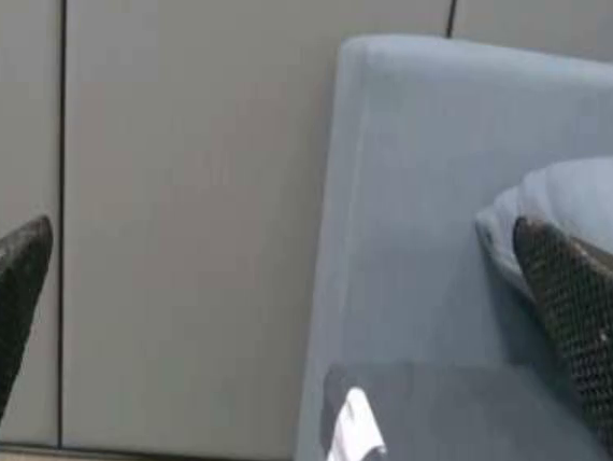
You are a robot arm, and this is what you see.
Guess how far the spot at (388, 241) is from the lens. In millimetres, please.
696 millimetres
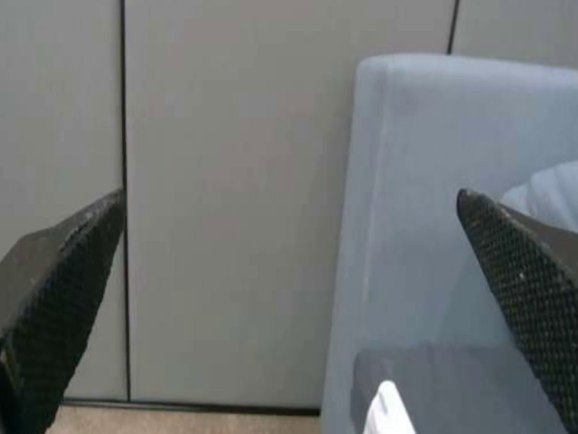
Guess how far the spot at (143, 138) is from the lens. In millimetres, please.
659 millimetres
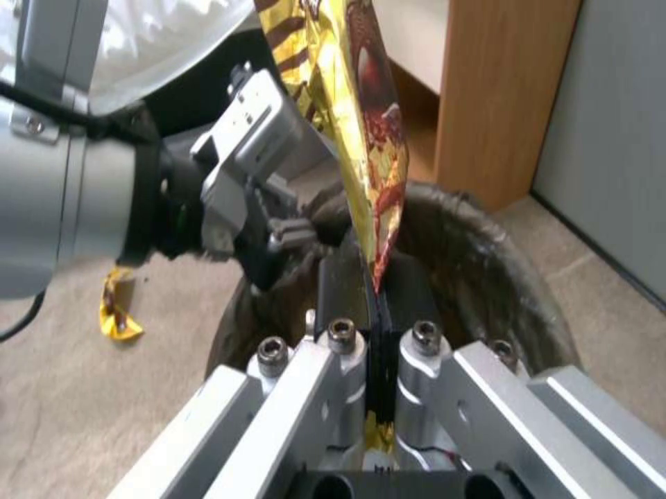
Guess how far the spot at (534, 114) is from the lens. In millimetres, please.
770 millimetres
